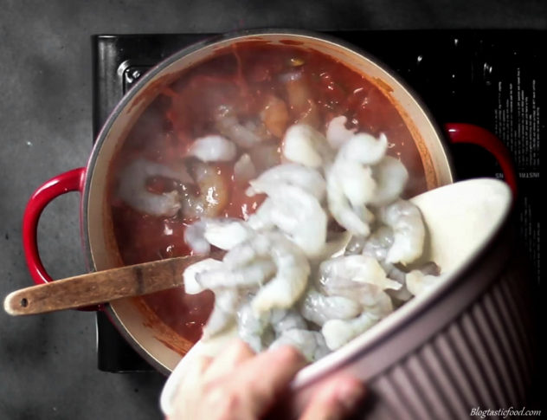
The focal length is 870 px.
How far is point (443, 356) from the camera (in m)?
0.434
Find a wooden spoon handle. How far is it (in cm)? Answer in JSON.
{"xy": [99, 286], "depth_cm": 58.3}
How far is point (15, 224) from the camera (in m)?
0.733
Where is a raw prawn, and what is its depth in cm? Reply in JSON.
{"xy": [353, 274], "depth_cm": 56.1}
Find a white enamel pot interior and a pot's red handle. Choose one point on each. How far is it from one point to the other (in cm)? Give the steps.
White enamel pot interior: pixel (134, 106), depth ≈ 60.2 cm
Pot's red handle: pixel (35, 215), depth ≈ 59.1 cm
Offset in the image plane ≈ 9.9 cm
Depth offset = 60.2 - 59.1 = 1.1 cm
Distance = sqrt(offset in the image plane^2 + depth offset^2) = sqrt(9.9^2 + 1.1^2) = 10.0 cm
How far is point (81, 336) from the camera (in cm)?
73.0
